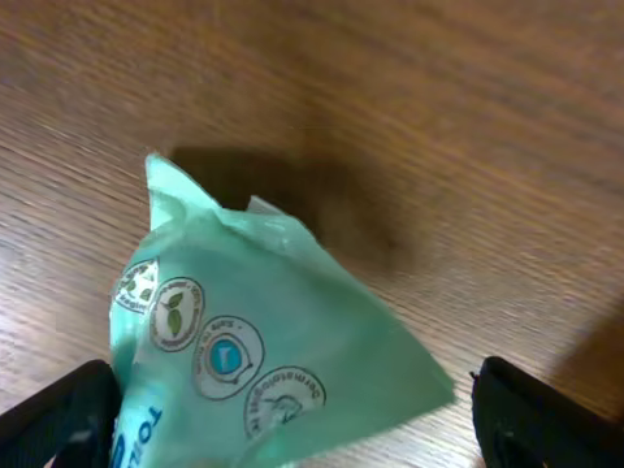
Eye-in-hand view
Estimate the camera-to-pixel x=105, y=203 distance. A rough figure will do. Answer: 11 centimetres.
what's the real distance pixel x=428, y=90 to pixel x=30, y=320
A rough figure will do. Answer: 13 centimetres.
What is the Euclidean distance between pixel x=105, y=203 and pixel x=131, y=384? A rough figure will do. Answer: 5 centimetres.
